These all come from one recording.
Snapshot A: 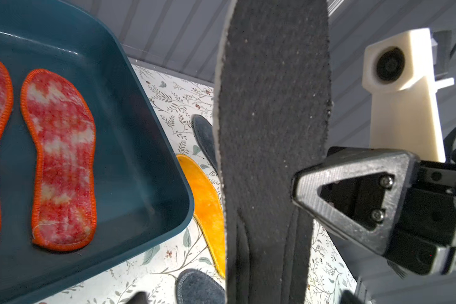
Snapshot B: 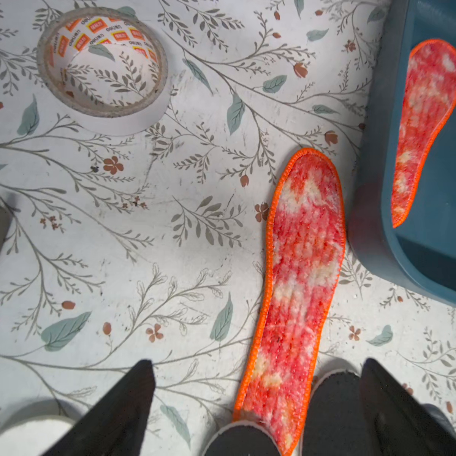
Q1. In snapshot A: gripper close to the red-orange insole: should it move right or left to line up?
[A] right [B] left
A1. B

